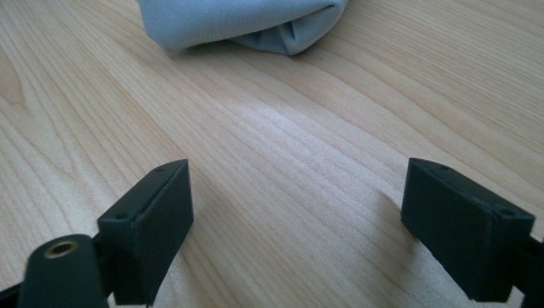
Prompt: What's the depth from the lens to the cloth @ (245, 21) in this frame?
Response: approximately 11.6 centimeters

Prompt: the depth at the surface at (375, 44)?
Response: approximately 14.5 centimeters

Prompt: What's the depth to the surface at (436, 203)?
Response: approximately 7.2 centimeters

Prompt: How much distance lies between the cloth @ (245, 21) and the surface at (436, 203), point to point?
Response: approximately 9.8 centimeters

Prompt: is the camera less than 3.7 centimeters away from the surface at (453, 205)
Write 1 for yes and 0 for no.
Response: 0

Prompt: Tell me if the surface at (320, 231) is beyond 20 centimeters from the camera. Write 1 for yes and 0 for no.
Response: 0

